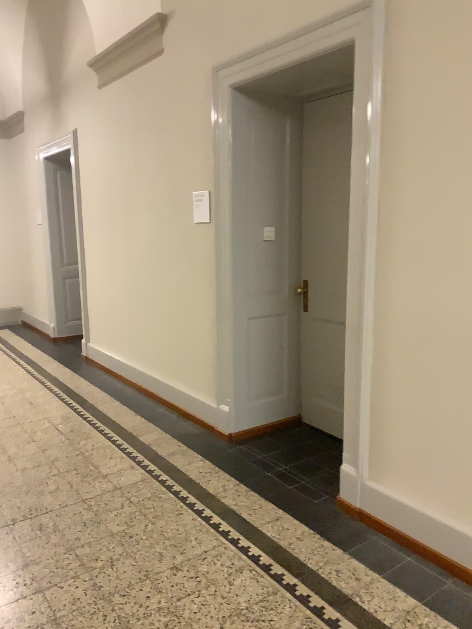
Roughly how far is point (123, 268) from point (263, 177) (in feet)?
6.40

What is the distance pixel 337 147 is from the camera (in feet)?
11.4

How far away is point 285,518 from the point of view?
268cm

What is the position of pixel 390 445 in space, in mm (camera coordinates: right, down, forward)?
(758, 667, 2545)

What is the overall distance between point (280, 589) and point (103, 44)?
4.65m

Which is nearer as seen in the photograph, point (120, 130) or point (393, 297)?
point (393, 297)

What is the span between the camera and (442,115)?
2139 mm

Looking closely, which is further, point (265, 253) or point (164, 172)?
point (164, 172)

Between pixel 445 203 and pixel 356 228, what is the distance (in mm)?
469

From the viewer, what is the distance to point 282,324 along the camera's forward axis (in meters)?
3.78

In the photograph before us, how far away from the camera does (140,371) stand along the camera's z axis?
4805 millimetres

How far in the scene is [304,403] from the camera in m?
3.89

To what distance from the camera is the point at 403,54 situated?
7.47 feet

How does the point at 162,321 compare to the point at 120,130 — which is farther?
the point at 120,130

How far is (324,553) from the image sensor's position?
240cm

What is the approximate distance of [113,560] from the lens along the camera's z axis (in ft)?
7.79

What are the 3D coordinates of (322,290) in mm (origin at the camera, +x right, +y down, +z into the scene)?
(616, -125, 3703)

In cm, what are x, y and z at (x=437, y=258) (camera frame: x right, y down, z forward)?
(86, -21, 223)

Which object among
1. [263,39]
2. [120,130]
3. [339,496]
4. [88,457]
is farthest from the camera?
[120,130]

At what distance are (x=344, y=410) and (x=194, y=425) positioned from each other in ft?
5.11

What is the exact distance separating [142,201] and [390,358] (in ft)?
9.14

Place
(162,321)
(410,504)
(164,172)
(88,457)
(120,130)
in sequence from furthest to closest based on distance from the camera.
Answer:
1. (120,130)
2. (162,321)
3. (164,172)
4. (88,457)
5. (410,504)

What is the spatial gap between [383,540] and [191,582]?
0.93m
